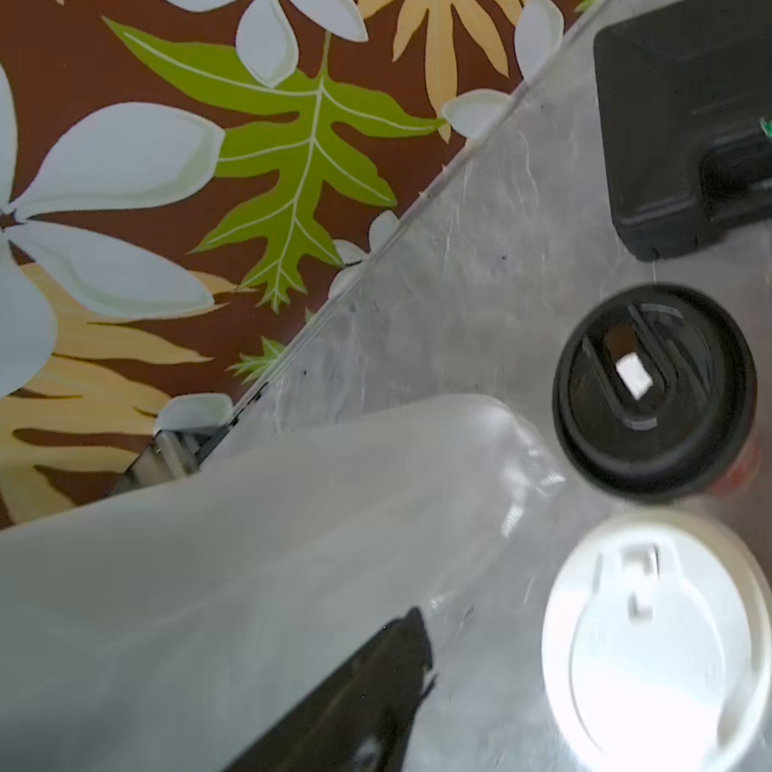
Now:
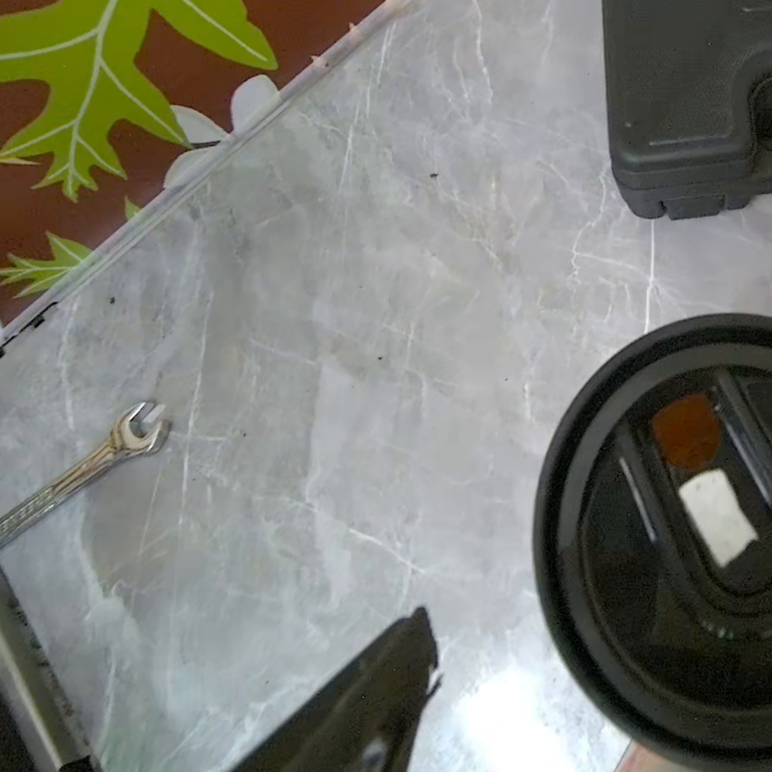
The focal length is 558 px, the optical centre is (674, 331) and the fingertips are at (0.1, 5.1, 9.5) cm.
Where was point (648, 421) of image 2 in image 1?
[601, 338]
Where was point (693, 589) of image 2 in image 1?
[622, 410]
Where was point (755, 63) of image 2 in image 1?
[701, 145]
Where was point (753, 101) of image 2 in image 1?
[702, 169]
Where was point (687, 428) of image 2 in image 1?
[618, 338]
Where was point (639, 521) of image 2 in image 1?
[596, 382]
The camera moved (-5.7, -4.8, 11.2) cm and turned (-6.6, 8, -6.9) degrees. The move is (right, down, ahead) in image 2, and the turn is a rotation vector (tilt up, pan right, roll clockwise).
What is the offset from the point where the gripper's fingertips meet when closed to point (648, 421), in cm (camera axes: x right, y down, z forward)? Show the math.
Match in image 1: (601, 338)
Lens distortion: small
Without the rotation = (601, 338) rotated by (6.6, -8, 6.9) degrees = (523, 259)
Disparity in y = 259 − 421 = -162 px
Pixels from centre = 259 − 331 = -72 px
Depth = (focal length × move down − pixels from centre × move ahead) / disparity = (558 × (-4.8) − (-72) × 11.2) / (-162) = (-2678.4 − (-806.4)) / (-162) = -1872 / (-162) = 11.6 cm
Right of the camera ≈ -0.5 cm
Down from the camera ≈ 1.7 cm
Offset = (right, down, depth) − fingertips = (-0.5, 1.7, 11.6) − (0.1, 5.1, 9.5) = (-0.6, -3.4, 2.1) cm
Between the fingers? no
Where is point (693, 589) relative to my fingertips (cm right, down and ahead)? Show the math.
Match in image 1: (622, 410)
Lens distortion: small
Without the rotation = (622, 410) rotated by (6.6, -8, 6.9) degrees = (537, 335)
Disparity in y = 335 − 589 = -254 px
Pixels from centre = 335 − 331 = 4 px
Depth = (focal length × move down − pixels from centre × move ahead) / disparity = (558 × (-4.8) − 4 × 11.2) / (-254) = (-2678.4 − 44.8) / (-254) = -2723.2 / (-254) = 10.7 cm
Right of the camera ≈ 0.4 cm
Down from the camera ≈ 4.6 cm
Offset = (right, down, depth) − fingertips = (0.4, 4.6, 10.7) − (0.1, 5.1, 9.5) = (0.3, -0.5, 1.2) cm
Between the fingers? maybe
